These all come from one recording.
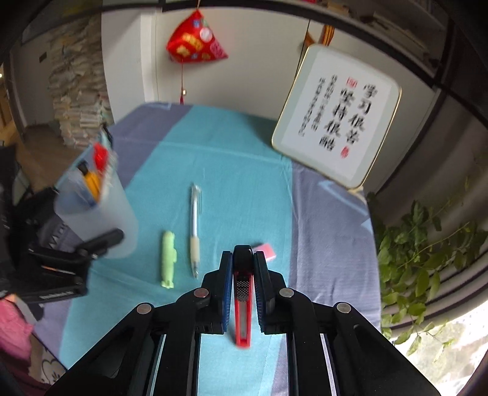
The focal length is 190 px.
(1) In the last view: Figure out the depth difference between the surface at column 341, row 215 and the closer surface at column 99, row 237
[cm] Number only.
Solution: 14.1
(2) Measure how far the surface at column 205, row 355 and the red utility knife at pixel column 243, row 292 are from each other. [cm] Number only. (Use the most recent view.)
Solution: 10.0
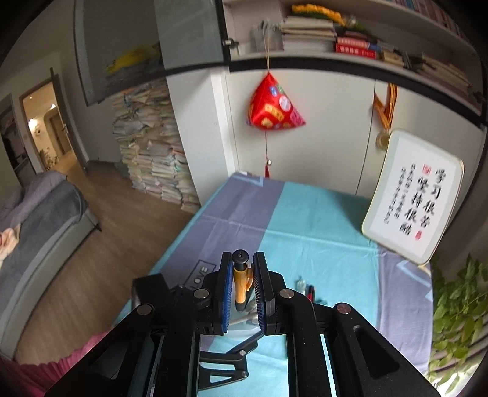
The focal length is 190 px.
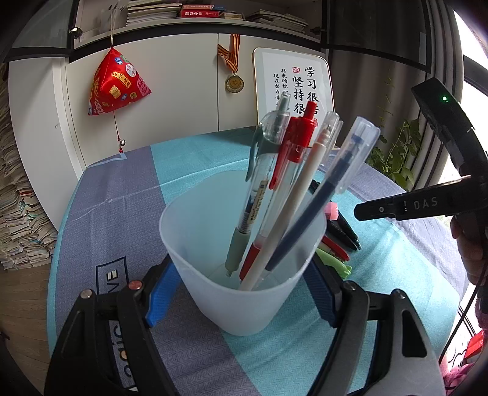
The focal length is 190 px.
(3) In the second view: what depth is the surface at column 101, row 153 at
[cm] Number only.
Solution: 226.6
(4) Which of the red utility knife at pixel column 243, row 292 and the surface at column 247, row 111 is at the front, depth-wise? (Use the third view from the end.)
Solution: red utility knife at pixel column 243, row 292
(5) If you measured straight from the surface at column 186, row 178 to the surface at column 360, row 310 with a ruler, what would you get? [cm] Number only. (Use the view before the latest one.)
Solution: 109.0
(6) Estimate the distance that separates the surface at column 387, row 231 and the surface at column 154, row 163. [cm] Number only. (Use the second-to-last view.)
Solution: 133.0
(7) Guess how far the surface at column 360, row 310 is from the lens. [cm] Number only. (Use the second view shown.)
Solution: 23.8
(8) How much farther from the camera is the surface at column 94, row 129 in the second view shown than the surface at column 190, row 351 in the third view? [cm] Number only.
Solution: 183.8
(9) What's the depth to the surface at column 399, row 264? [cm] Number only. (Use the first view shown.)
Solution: 36.9
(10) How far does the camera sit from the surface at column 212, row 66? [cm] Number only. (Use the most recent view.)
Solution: 50.4
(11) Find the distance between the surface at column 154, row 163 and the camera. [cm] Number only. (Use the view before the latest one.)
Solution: 119.3
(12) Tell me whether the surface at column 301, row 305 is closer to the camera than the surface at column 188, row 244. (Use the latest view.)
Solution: no
